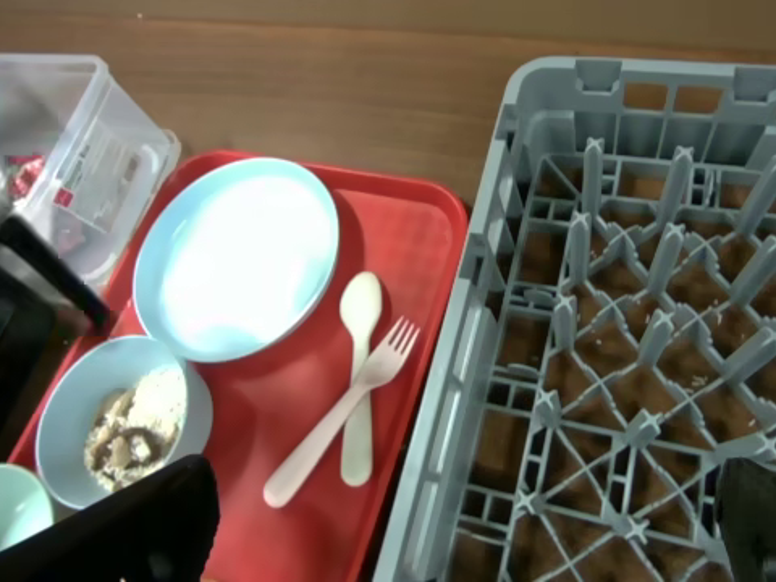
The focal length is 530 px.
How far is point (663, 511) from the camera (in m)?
0.31
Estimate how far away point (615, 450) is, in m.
0.32
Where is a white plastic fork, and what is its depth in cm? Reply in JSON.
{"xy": [387, 358], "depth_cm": 37.8}
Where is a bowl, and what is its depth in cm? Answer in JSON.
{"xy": [110, 369], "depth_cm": 39.4}
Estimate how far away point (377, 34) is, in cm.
52.5
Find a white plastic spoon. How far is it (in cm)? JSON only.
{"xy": [362, 293], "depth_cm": 40.3}
